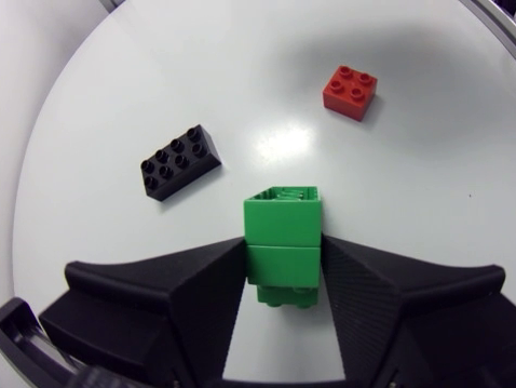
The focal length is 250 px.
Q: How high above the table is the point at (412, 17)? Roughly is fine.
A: about 0 centimetres
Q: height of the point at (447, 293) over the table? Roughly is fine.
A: about 11 centimetres
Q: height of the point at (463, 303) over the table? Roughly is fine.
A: about 11 centimetres
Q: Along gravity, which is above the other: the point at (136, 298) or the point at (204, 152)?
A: the point at (136, 298)
